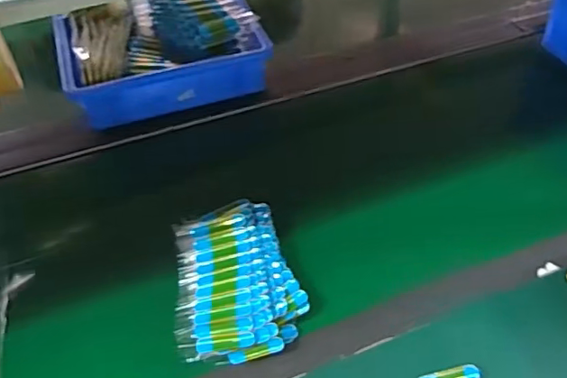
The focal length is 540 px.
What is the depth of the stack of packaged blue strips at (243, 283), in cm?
60.9
